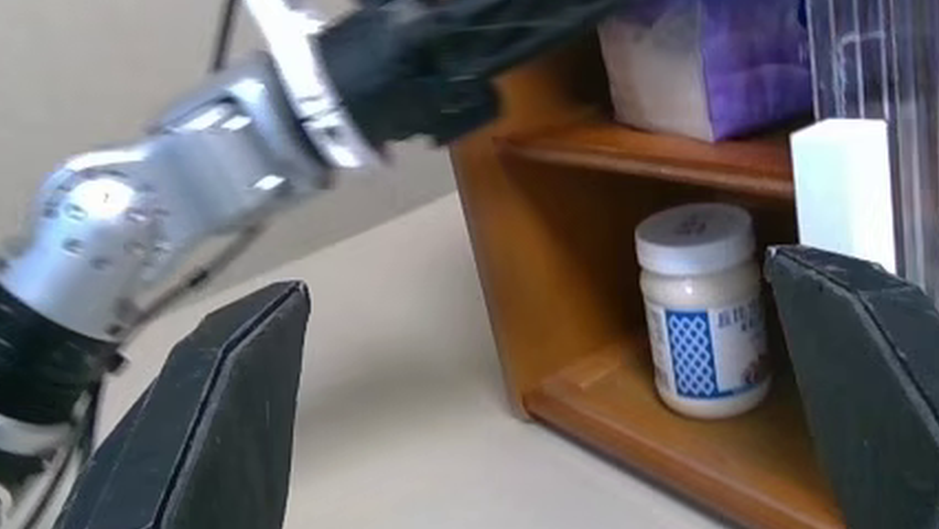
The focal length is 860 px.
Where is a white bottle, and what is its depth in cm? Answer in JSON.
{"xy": [702, 292], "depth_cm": 40.4}
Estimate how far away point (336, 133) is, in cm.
31.3
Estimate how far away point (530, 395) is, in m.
0.485
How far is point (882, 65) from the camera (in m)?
0.254
